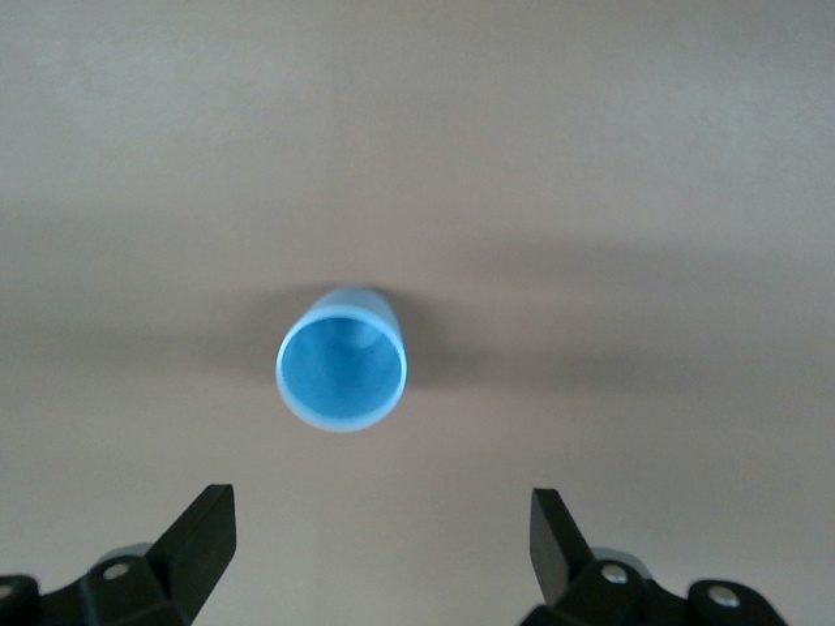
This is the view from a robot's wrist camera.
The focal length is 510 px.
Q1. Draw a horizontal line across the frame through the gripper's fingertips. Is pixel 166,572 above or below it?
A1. In the frame, pixel 166,572 is below the gripper's fingertips.

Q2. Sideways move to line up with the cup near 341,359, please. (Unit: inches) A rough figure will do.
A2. It comes to 2 inches left.

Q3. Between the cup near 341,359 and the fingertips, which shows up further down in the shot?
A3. In the shot, the fingertips appear further down.

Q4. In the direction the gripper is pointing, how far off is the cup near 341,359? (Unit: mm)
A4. 231 millimeters from the fingertips.

